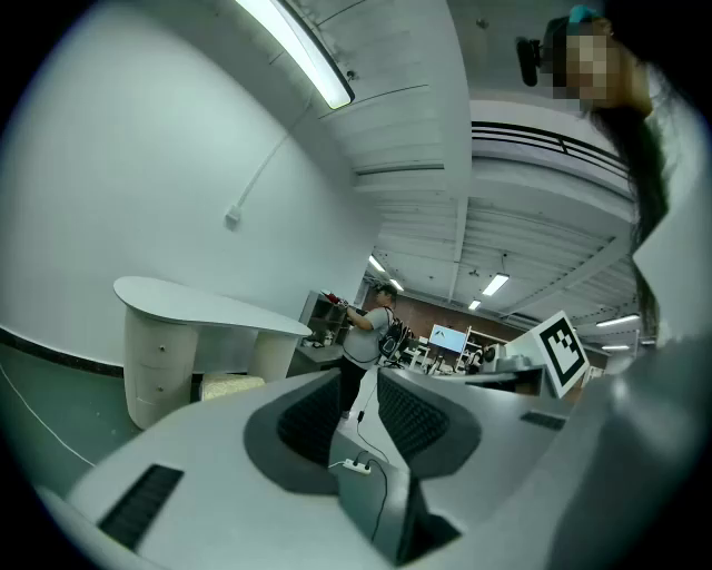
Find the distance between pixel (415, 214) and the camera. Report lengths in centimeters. approximately 219.5 centimeters
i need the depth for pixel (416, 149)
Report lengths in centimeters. approximately 125.6 centimeters
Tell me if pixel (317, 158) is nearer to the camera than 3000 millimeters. yes
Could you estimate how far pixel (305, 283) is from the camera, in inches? approximately 66.2 inches
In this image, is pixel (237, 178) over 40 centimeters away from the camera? yes
